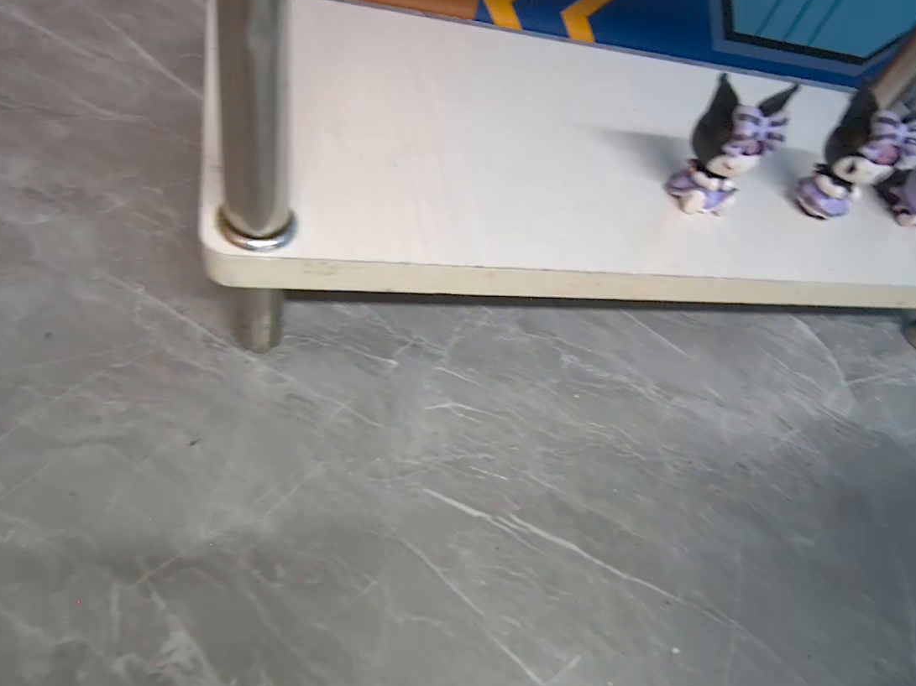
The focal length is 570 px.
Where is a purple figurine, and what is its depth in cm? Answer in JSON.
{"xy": [739, 133], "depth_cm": 26.5}
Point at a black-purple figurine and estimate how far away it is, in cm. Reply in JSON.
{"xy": [873, 144], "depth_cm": 28.7}
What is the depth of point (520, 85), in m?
0.330
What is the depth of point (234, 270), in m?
0.217
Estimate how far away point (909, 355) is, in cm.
39.9
